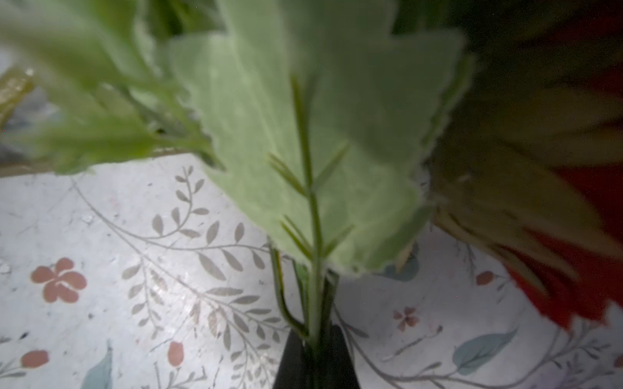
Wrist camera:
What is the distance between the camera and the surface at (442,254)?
It's roughly 10.7 centimetres from the lens.
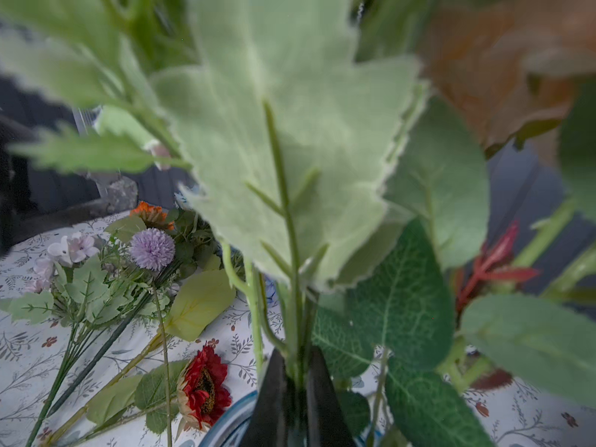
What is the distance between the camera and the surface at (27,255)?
It's roughly 50.9 centimetres from the lens.
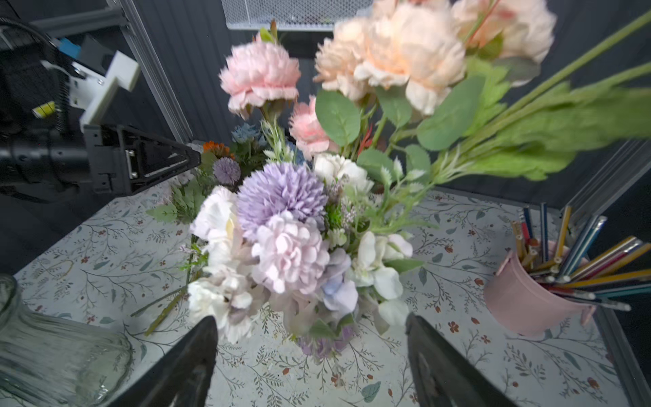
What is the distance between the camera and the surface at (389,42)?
It's roughly 13.4 centimetres from the lens.
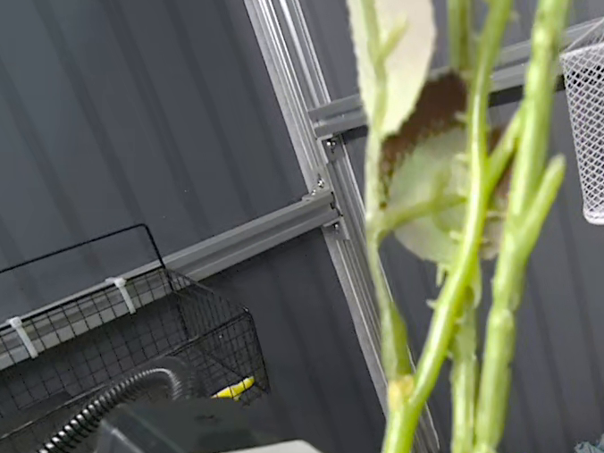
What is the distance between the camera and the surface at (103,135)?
It's roughly 68.7 centimetres from the lens.
